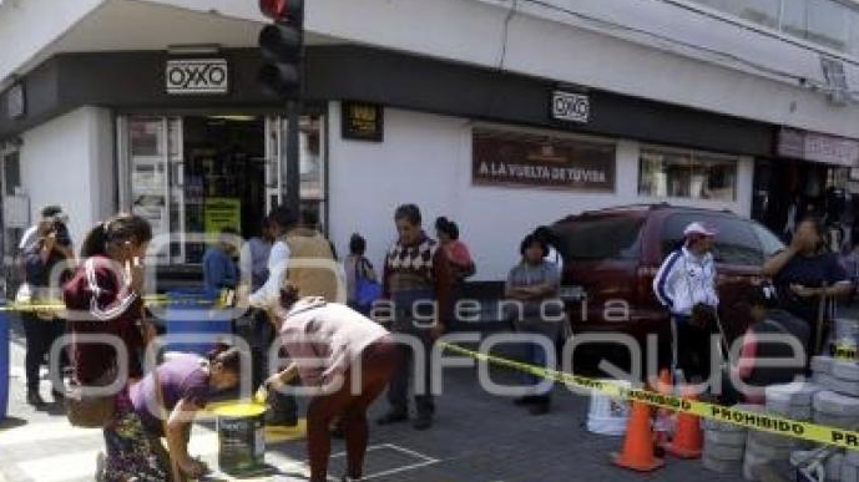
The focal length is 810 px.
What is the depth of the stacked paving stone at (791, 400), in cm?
556.1
